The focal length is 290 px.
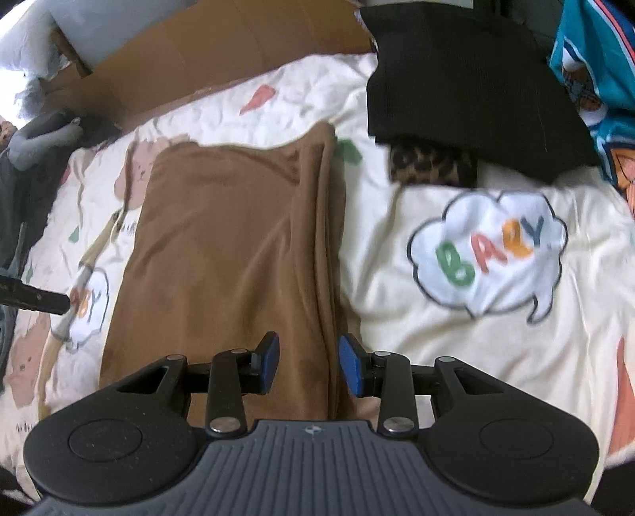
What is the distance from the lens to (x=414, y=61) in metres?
0.246

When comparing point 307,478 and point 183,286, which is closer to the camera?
point 307,478

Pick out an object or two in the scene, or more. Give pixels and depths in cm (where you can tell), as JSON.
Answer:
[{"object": "grey soft toy", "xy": [40, 139]}, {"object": "cream printed bed sheet", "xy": [417, 357]}, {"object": "folded black garment", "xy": [472, 83], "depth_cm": 22.7}, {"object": "brown garment", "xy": [234, 254], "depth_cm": 28.9}, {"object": "teal printed garment", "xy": [595, 68]}]

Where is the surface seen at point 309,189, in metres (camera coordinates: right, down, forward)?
(-0.004, -0.077, 0.277)

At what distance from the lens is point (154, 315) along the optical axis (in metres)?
0.294

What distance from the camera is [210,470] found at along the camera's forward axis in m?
0.044

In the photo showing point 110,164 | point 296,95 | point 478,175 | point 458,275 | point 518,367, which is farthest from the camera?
point 110,164

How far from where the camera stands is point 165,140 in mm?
488

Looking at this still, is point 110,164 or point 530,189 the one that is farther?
point 110,164

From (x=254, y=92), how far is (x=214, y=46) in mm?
206

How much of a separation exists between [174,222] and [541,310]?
1.307 feet

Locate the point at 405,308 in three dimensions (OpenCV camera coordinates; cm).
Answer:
(7.7, 3.2, 23.9)

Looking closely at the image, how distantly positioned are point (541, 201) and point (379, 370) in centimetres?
26.0

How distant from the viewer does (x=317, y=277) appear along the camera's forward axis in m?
0.249

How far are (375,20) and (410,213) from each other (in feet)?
0.836

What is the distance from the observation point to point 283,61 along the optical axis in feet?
1.704

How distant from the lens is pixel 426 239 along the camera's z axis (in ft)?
0.874

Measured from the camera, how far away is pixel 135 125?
0.664 m
